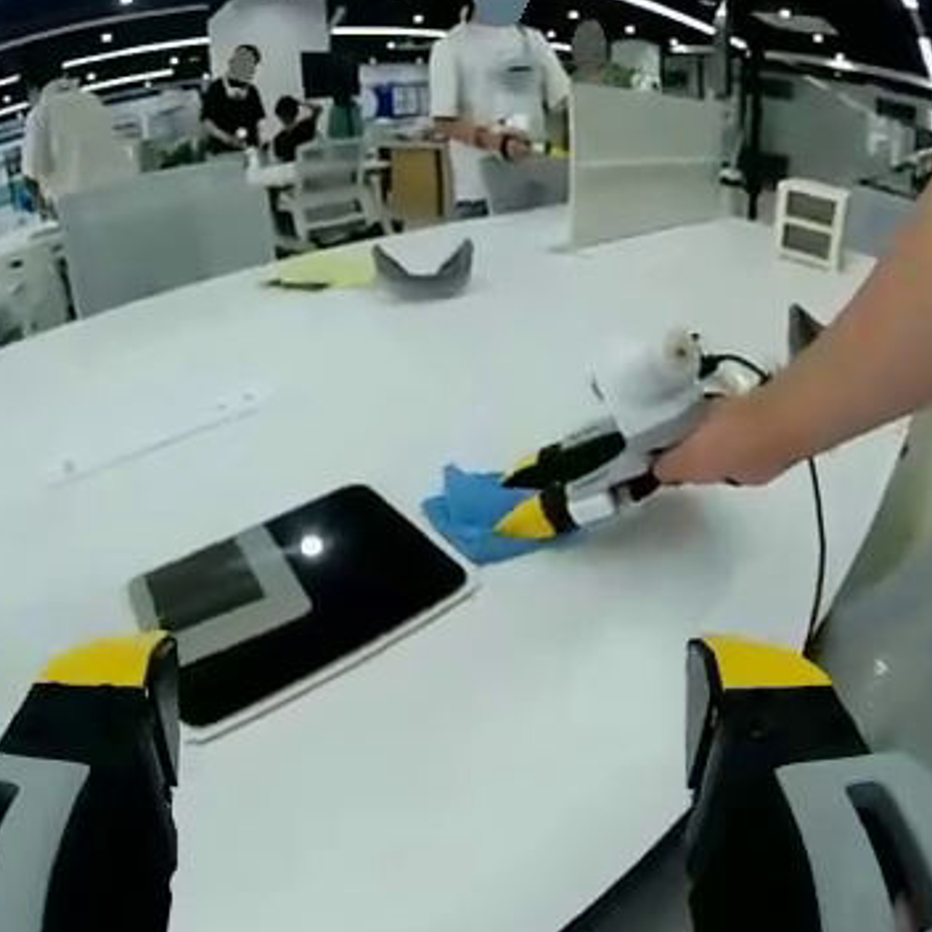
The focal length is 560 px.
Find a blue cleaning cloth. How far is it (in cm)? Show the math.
Location: (477, 501)
Opposite edges: (456, 549), (514, 491)
Apparent span = √((514 - 456)² + (549 - 491)²) = 82 px
Real span ≈ 6.7 cm
Distance = focal length · real span / apparent span = 560 · 6.7 / 82 = 45.8 cm
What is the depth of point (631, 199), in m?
1.245
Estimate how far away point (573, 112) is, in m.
1.026
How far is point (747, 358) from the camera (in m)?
0.697
